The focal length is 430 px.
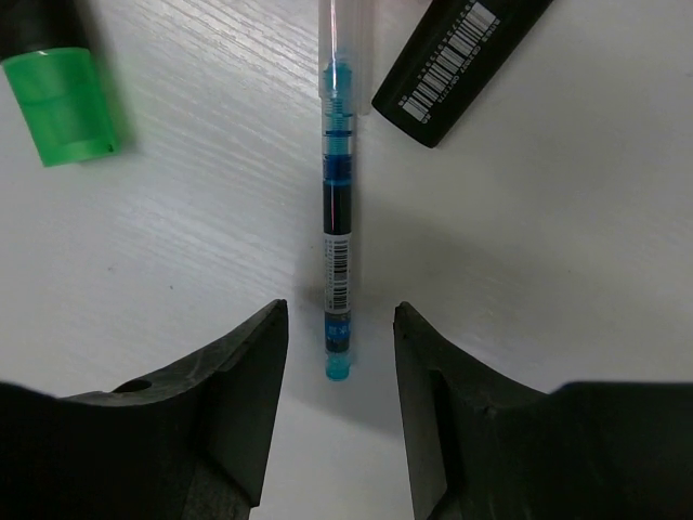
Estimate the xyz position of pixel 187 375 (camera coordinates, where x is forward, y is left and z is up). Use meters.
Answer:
(0.083, 0.033, -0.023)

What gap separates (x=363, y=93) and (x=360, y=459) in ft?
0.488

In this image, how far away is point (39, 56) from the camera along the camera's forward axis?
0.402 feet

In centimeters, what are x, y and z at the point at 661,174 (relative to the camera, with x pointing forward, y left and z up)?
(13.2, -9.6, 2.6)

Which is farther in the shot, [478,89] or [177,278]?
[177,278]

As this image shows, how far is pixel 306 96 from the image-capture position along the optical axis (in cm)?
13.4

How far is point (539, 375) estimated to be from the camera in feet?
0.529

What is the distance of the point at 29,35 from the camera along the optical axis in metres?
0.121

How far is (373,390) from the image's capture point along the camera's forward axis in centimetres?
17.1

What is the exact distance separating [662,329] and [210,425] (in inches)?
6.09

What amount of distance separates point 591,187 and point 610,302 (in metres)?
0.043

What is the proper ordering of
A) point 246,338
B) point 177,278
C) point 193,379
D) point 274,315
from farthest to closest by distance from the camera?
point 177,278 → point 274,315 → point 246,338 → point 193,379

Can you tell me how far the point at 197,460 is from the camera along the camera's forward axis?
6.8cm

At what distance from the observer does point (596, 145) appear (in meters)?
0.131

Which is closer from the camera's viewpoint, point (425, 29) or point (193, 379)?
point (193, 379)

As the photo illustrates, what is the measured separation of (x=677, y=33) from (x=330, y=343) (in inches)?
5.63

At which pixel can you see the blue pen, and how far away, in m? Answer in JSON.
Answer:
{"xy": [338, 206], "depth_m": 0.137}

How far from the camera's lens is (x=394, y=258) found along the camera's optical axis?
0.150m
